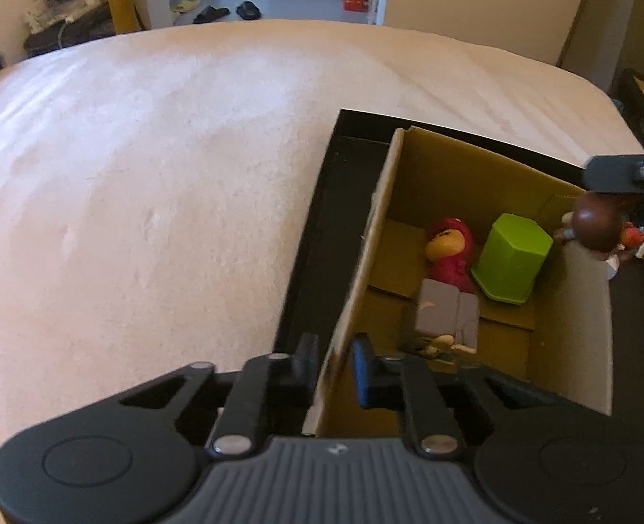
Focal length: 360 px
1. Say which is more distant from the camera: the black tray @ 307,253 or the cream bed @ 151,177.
The cream bed
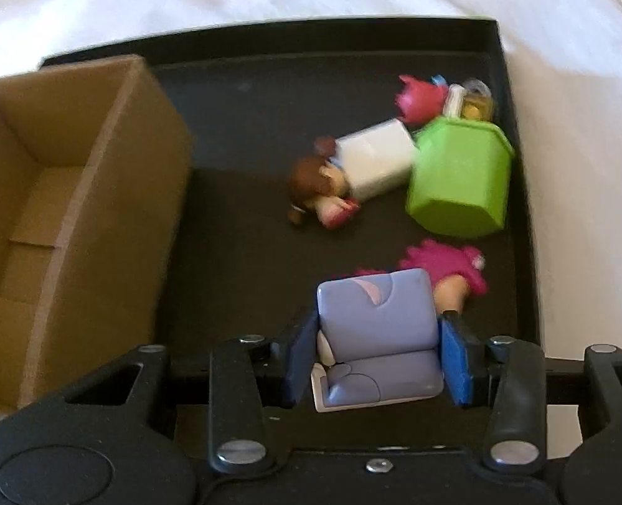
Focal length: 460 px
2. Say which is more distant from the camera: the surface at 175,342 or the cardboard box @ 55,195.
The cardboard box @ 55,195
